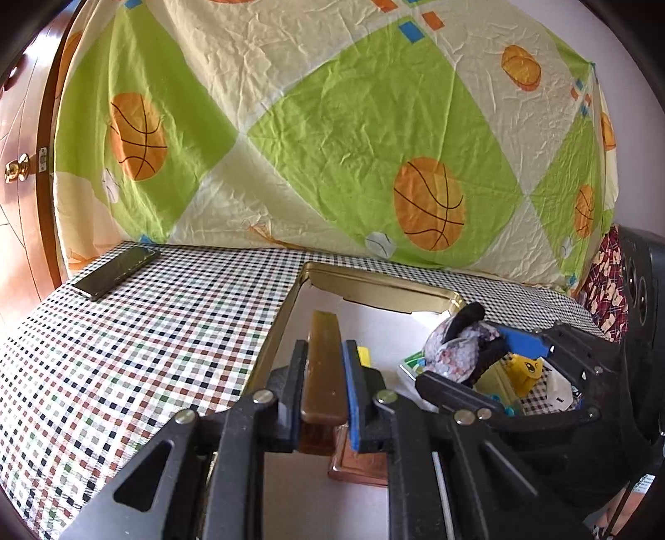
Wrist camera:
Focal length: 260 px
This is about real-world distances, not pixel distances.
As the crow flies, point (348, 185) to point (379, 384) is 33.5cm.
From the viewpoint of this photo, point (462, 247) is 42.6cm away.
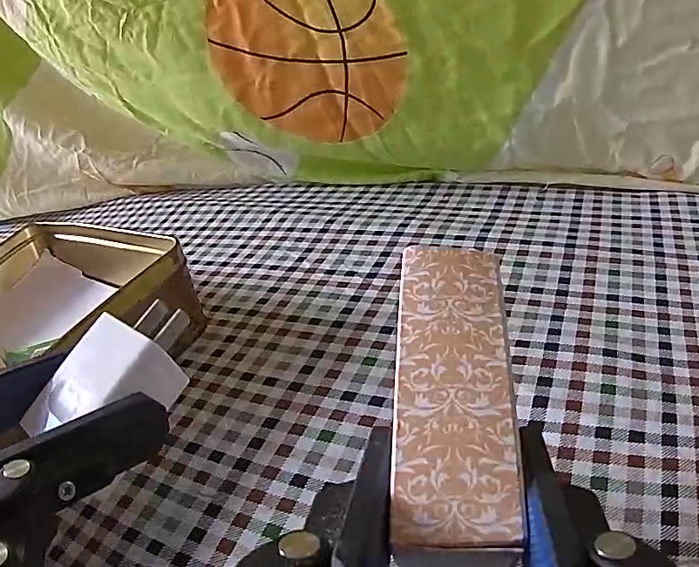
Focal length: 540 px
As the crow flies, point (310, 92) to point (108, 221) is 24.8cm.
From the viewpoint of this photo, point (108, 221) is 48.7cm away.
